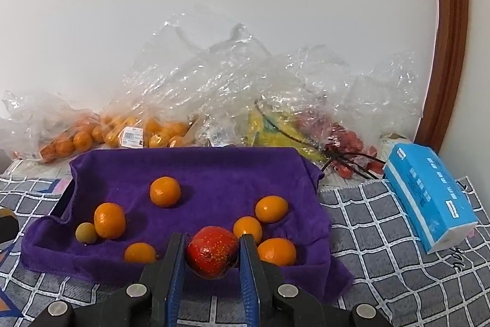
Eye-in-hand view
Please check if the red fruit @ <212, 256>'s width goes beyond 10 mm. Yes
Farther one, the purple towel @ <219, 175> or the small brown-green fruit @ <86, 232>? The purple towel is further away.
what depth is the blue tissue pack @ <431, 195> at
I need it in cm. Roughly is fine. Depth: 23 cm.
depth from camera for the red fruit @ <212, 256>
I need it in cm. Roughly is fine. I'd say 11 cm.
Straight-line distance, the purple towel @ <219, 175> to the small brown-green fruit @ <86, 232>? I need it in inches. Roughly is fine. The distance is about 8 in.
